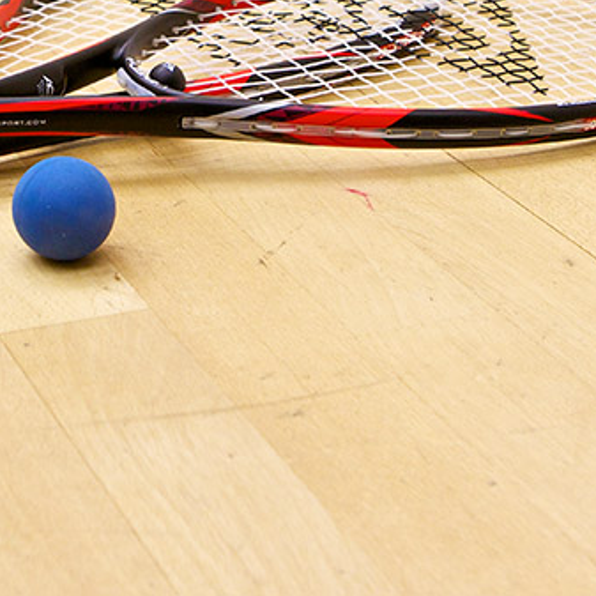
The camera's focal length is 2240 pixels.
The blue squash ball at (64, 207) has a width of 1.9 in.
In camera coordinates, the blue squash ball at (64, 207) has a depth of 40.7 in.
